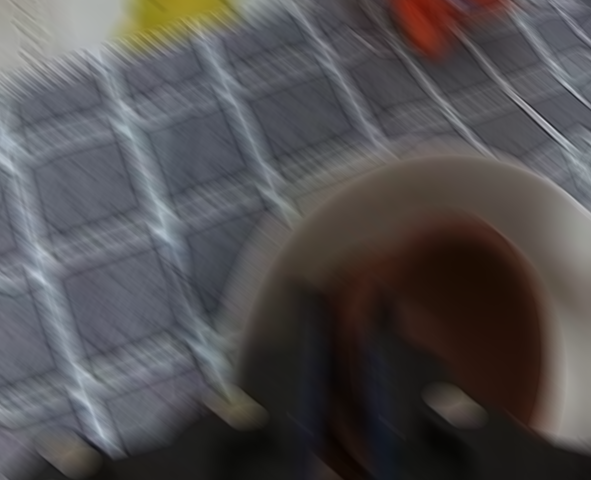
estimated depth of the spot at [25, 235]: 16 centimetres.
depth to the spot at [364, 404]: 11 centimetres.
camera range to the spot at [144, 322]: 16 centimetres.
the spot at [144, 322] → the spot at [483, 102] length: 16 centimetres.
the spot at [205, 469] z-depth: 7 centimetres.
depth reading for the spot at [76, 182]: 17 centimetres.
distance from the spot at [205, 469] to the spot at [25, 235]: 12 centimetres.
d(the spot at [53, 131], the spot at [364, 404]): 13 centimetres.
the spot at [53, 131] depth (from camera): 17 centimetres.
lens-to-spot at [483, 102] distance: 21 centimetres.
